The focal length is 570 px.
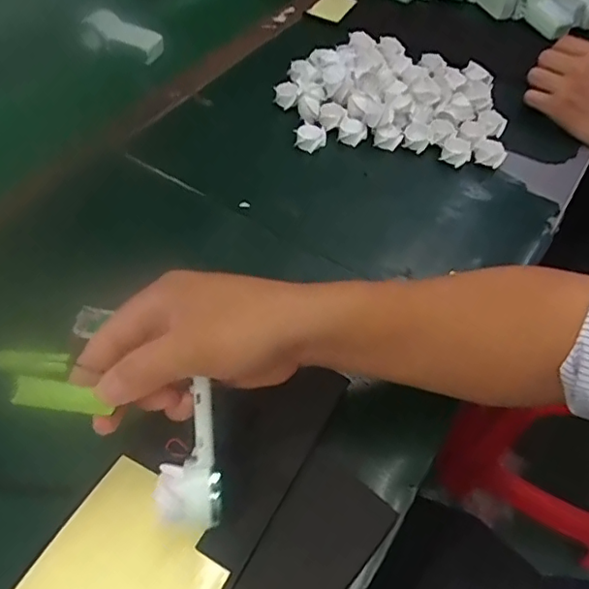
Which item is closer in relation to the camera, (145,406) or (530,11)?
(145,406)

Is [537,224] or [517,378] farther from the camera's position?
[537,224]

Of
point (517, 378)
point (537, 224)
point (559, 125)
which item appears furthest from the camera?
point (559, 125)

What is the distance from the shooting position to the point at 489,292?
0.367 metres

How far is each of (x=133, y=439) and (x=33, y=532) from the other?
84 mm

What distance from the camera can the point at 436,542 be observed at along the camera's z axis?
56.3 cm

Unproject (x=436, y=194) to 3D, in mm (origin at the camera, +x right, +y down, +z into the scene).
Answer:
(139, -98, 562)

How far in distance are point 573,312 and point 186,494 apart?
0.261 meters

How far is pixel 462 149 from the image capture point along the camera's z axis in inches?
22.50

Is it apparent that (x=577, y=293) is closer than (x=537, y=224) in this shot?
Yes

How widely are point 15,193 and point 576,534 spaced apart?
1032 mm

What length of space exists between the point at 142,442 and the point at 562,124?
536 mm

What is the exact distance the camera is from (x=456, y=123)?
1.954ft

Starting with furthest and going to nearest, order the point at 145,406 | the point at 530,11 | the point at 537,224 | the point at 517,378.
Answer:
the point at 530,11, the point at 537,224, the point at 517,378, the point at 145,406

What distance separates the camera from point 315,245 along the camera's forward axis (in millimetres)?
505

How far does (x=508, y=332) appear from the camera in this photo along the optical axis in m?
0.349

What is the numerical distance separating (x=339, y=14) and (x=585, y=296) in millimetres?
553

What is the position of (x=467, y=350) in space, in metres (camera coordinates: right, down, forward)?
(0.105, 0.034, 0.347)

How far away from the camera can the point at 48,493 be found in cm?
37.5

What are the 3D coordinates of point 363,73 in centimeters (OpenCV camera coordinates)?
(7.3, -23.5, 60.6)

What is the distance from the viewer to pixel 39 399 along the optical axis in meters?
0.285

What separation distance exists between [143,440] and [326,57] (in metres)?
0.471

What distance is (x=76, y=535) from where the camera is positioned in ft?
1.181
